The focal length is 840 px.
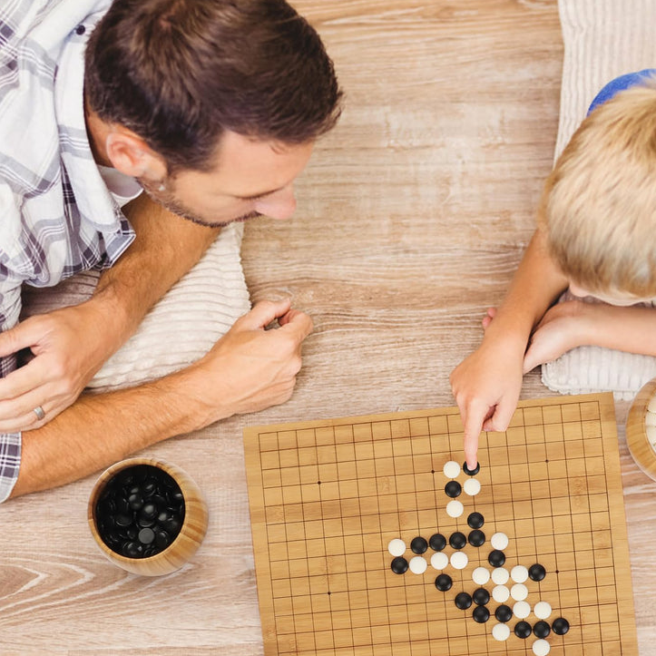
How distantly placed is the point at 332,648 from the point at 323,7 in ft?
3.32

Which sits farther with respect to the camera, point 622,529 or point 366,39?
point 366,39

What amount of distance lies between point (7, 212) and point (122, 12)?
10.6 inches

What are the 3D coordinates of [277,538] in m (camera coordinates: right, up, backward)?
(-0.07, -0.29, -1.13)

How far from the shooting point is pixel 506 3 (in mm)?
1408

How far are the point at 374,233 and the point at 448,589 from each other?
0.54 m

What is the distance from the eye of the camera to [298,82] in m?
0.90

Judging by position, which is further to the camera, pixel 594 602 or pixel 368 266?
pixel 368 266

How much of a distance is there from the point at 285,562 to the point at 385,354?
1.10ft

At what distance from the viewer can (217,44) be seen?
87 centimetres

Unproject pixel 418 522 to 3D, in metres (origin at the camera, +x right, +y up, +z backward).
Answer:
(0.12, -0.27, -1.13)

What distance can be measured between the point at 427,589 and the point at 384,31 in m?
0.89

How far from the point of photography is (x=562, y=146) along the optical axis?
4.16 ft

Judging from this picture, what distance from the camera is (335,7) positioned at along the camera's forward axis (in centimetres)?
142

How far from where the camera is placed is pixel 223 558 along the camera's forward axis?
1.18 meters

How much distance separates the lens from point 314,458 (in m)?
1.15

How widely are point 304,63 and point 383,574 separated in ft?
2.15

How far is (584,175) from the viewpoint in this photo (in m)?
0.89

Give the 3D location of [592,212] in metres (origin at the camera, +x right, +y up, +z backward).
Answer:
(0.28, 0.12, -0.88)

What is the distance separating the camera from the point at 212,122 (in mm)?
893
